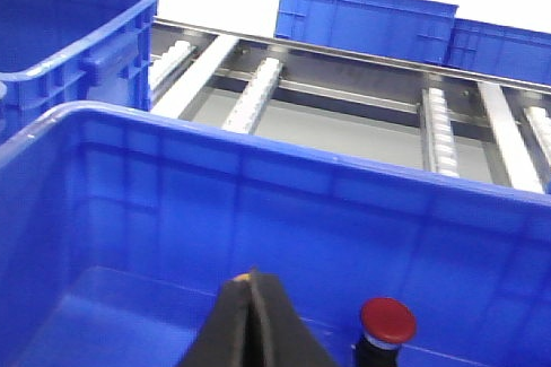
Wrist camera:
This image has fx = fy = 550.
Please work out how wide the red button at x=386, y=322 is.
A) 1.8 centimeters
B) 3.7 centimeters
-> B
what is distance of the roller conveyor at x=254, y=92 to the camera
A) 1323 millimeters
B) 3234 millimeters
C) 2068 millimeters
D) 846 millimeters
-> D
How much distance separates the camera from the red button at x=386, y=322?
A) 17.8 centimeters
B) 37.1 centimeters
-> B
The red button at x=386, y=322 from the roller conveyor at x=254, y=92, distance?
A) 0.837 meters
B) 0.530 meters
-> B
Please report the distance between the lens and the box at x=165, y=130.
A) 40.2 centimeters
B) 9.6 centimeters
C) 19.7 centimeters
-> A
